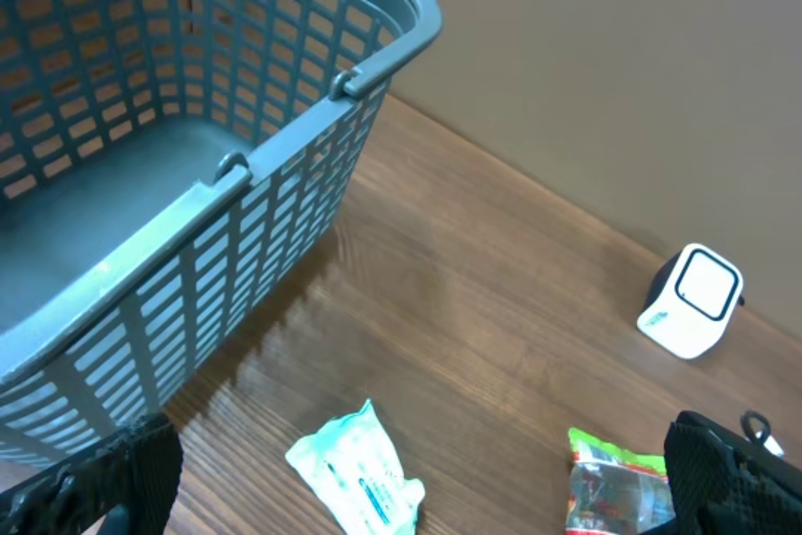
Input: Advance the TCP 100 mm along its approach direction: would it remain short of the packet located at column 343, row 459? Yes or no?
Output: Yes.
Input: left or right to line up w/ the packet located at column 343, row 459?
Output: Left.
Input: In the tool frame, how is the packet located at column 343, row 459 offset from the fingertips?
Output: Left by 71 mm, down by 250 mm, forward by 221 mm.
